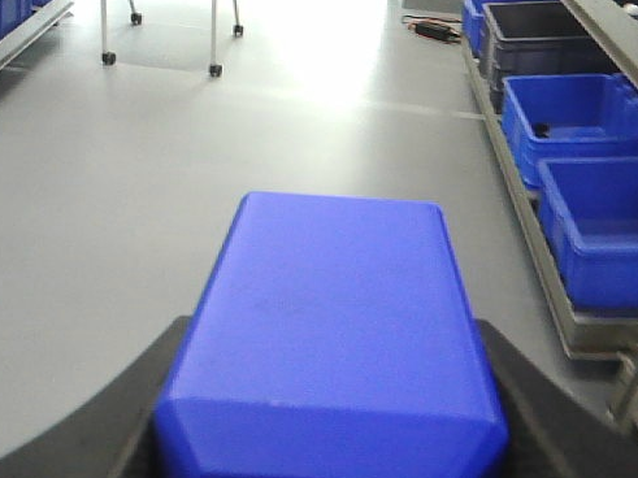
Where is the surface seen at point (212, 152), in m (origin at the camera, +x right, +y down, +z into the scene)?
(-0.356, -0.290, 2.146)

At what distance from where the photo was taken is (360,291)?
0.111 meters

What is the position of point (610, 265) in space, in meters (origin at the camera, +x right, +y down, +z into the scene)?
(0.568, 0.052, 1.254)

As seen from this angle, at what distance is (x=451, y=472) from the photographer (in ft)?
0.264

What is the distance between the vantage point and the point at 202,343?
0.097 m

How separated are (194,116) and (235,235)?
7.525 feet

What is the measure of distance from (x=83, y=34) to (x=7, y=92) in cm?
62.8

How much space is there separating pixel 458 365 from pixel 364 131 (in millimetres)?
2283

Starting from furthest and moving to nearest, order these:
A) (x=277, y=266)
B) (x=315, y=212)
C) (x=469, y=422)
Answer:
(x=315, y=212), (x=277, y=266), (x=469, y=422)

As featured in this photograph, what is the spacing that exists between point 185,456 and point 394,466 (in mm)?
26

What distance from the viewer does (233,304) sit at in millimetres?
106

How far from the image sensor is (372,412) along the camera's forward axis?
0.086m

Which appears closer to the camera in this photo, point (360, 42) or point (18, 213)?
point (18, 213)

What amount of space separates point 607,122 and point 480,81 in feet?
1.784

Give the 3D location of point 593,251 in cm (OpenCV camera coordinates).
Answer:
(53.1, 2.4, 124.3)

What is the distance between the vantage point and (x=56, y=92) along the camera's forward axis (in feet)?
7.902

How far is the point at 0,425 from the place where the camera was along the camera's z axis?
4.186 ft

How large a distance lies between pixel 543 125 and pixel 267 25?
166.2 centimetres

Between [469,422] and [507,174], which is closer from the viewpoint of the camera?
[469,422]

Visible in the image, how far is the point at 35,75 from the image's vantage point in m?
2.508

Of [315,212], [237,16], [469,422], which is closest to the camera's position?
[469,422]

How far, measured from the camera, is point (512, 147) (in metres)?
1.836
